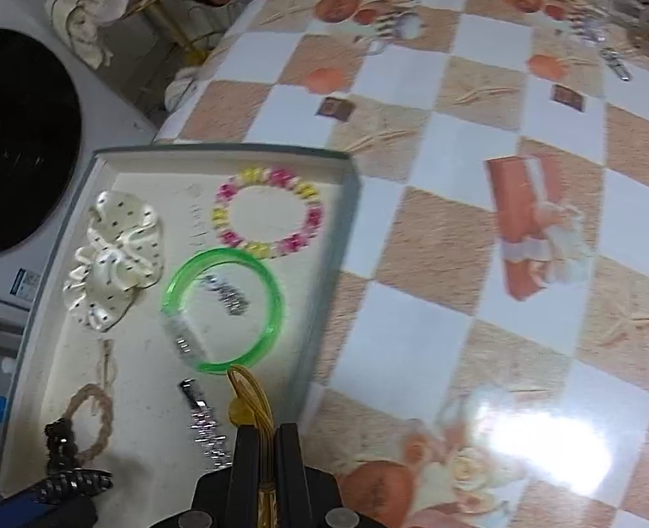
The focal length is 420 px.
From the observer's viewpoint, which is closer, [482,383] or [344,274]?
[482,383]

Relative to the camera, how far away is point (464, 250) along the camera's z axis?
0.241 meters

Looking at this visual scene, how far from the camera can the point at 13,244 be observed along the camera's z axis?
0.752 meters

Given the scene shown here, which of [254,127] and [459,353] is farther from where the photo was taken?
[254,127]

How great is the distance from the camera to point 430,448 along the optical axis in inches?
8.09

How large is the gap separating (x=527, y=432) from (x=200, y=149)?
0.868ft

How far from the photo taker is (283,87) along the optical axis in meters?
0.318

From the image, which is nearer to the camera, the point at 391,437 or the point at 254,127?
the point at 391,437

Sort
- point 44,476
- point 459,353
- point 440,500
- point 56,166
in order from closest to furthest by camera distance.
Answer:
1. point 440,500
2. point 459,353
3. point 44,476
4. point 56,166

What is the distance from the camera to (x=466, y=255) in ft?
0.786

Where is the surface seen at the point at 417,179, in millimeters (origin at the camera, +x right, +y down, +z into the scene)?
(60, -55, 265)

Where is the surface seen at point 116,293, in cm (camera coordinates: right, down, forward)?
(-13.2, 1.6, 24.7)

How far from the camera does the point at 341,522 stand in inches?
2.67

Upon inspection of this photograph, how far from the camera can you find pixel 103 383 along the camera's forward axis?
25.7cm

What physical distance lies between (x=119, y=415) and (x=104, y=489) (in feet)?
0.282

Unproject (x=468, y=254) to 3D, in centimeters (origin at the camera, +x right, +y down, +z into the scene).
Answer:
(8.5, -0.8, 24.0)

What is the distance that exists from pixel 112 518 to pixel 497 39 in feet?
1.531

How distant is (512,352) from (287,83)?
25.4 cm

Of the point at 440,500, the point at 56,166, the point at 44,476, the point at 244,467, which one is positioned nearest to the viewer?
the point at 244,467

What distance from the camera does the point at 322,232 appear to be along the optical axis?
10.22 inches

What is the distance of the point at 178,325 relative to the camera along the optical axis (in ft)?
0.822

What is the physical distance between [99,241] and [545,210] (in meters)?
0.300

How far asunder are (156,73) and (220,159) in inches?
49.16
